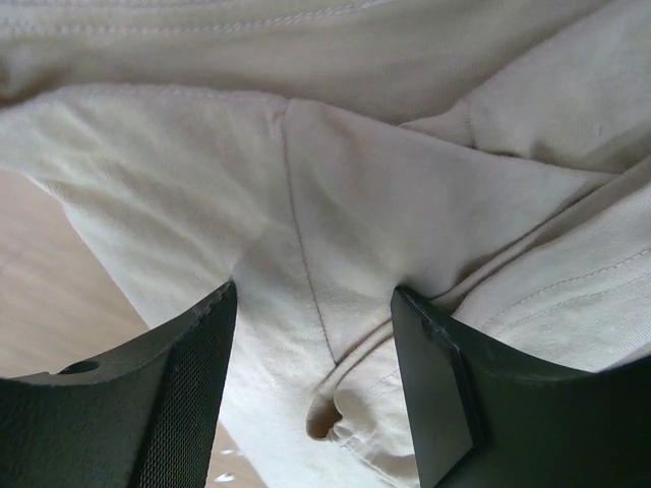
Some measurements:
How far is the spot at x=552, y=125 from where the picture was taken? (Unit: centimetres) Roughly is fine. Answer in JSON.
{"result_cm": 11}
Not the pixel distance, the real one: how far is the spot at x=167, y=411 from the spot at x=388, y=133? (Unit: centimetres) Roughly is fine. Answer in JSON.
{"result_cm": 9}
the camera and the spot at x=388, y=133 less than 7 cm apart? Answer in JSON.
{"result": false}
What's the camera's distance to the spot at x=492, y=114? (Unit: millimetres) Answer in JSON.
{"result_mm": 108}
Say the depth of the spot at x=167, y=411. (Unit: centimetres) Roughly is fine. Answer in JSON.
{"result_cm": 8}
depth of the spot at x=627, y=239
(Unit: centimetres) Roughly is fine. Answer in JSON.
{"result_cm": 12}
